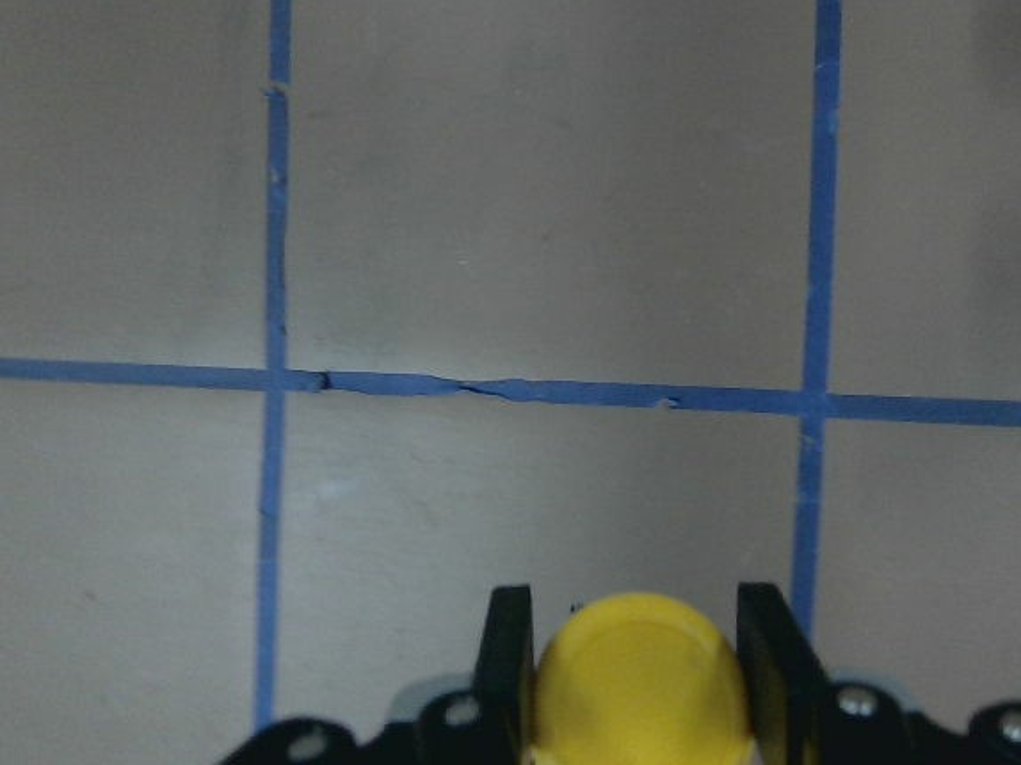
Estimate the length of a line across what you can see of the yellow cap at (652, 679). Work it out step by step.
Real size ≈ 3.5 cm
Opposite edges: (538, 679), (742, 679)
Size in pixels = 742 − 538 = 204 px
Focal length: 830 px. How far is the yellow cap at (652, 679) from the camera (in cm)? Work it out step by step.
Depth = focal length × real size ÷ size in pixels = 830 × 3.5 ÷ 204 = 14.2 cm
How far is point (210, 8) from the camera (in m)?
0.377
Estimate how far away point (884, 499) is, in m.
0.335
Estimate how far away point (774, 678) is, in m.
0.128
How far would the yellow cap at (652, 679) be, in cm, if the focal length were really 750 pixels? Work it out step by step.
Depth = focal length × real size ÷ size in pixels = 750 × 3.5 ÷ 204 = 12.9 cm
